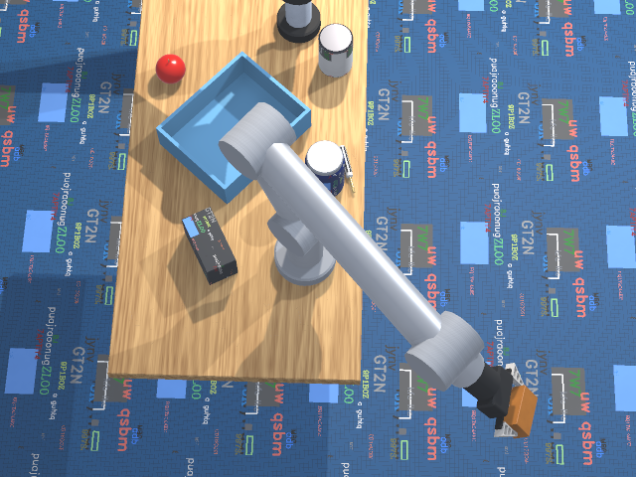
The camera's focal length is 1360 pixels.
From where the picture was taken, the can at pixel [335, 50] is about 2.85 metres away.
Pixel [334, 30] and the can at pixel [335, 50] sit about 0.05 metres from each other.
The direct distance between the block at pixel [521, 410] and the box at pixel [210, 245] works out to 0.70 metres.
Weighing the block at pixel [521, 410] against the bin at pixel [219, 114] for camera distance, the nearer is the block.
The bin at pixel [219, 114] lies at a distance from pixel [249, 150] of about 0.53 metres.
The distance from the camera to the box at pixel [210, 245] comes out to 2.72 metres.
The distance between the lens and pixel [601, 240] is 3.70 metres.
